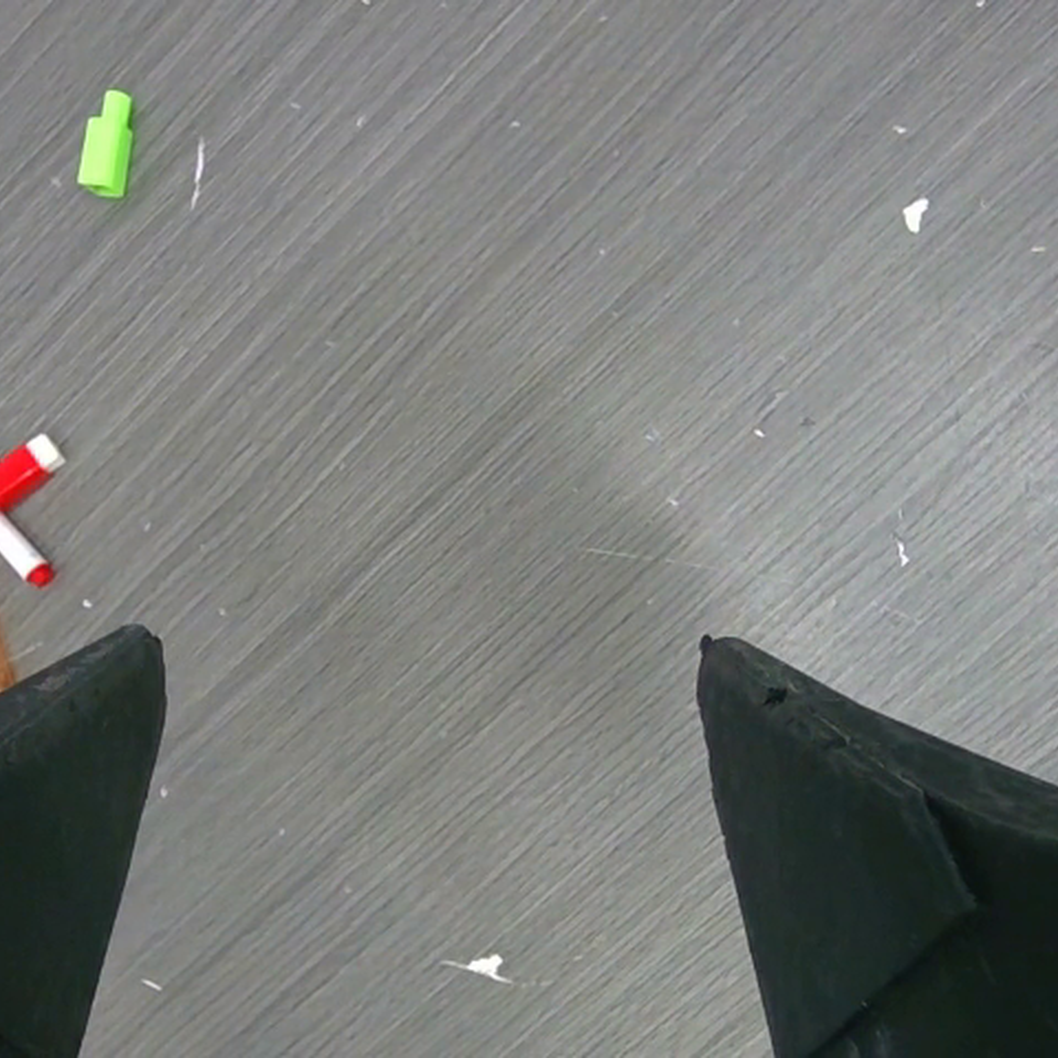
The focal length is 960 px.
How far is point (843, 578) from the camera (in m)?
0.298
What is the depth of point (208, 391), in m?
0.336
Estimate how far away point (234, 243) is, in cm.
33.5
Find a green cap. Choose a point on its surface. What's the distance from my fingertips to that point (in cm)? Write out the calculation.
Where the fingertips would meet: at (429, 649), depth ≈ 14.9 cm
Green cap: at (111, 131), depth ≈ 33.2 cm
Ahead = object depth - fingertip depth = 33.2 - 14.9 = 18.3 cm
Right of the fingertips ≈ -11.5 cm
Down from the fingertips ≈ -16.0 cm
Total distance = sqrt(ahead^2 + right^2 + down^2) = sqrt(18.3^2 + (-11.5)^2 + (-16.0)^2) = 26.9 cm
